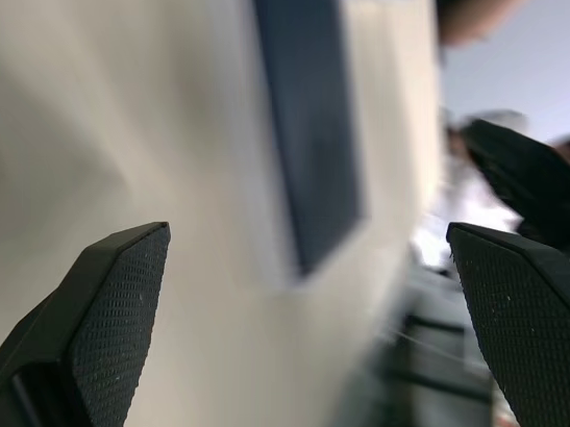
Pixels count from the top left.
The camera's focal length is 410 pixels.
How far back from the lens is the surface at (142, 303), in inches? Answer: 3.3 inches
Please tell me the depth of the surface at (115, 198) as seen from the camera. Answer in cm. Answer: 10.9 centimetres
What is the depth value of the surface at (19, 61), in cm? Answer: 8.4 centimetres
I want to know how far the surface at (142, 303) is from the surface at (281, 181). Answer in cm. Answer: 9.2 centimetres
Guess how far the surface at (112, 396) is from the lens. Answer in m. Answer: 0.068 metres
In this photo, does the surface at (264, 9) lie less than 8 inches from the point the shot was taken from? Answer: Yes
